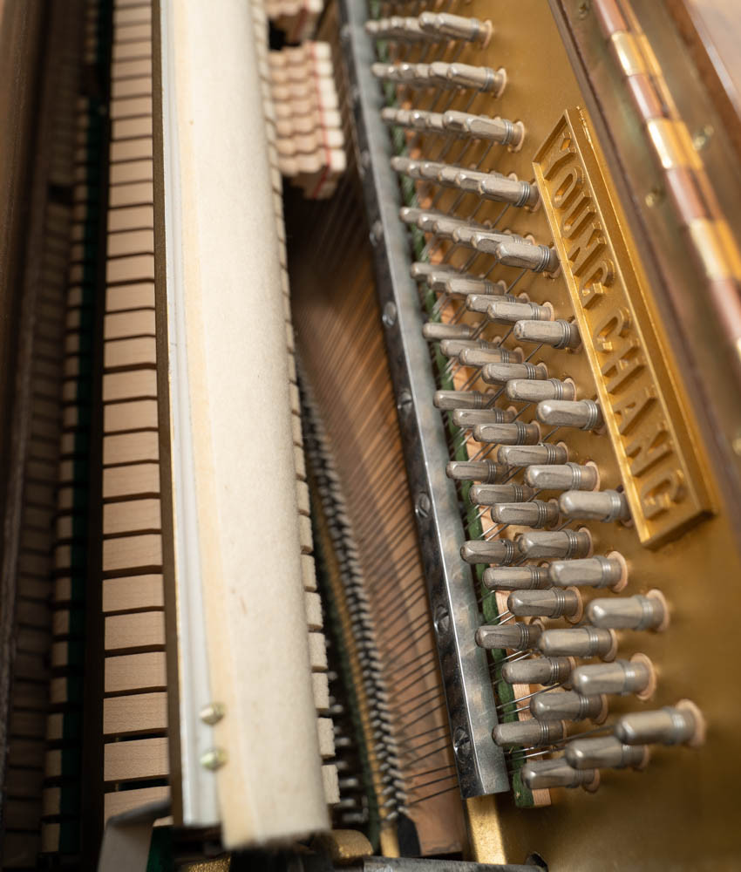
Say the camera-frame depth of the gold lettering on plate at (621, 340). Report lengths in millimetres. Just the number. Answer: 487
